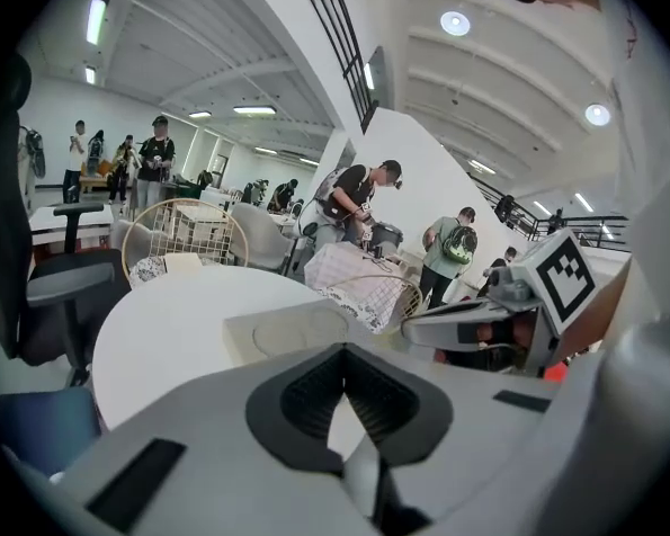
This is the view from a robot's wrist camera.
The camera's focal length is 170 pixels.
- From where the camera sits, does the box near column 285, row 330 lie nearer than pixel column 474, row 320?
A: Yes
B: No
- B
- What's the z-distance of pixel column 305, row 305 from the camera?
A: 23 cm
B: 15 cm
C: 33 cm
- C
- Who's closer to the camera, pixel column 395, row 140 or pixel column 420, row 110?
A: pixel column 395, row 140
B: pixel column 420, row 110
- A
